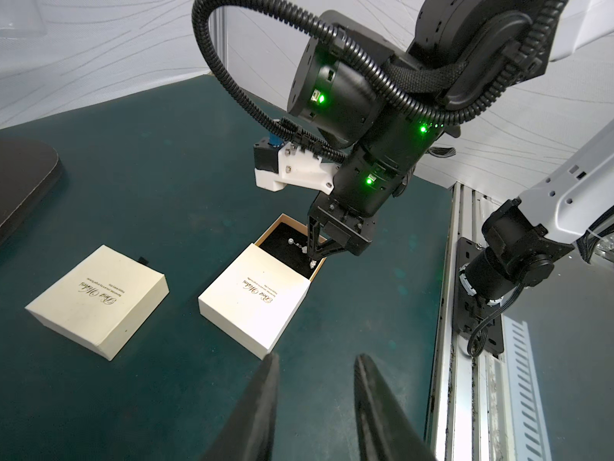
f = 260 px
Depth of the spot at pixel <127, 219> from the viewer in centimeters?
36.0cm
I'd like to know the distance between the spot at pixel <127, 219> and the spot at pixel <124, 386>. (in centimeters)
20.0cm
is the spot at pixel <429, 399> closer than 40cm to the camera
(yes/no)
yes
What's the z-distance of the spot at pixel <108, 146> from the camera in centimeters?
44.1cm
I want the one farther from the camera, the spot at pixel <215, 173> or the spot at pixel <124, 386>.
the spot at pixel <215, 173>
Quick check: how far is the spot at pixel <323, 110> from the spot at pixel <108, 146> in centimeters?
43.4cm
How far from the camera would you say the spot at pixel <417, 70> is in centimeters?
16.0cm
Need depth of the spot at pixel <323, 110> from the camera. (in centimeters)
17.9cm
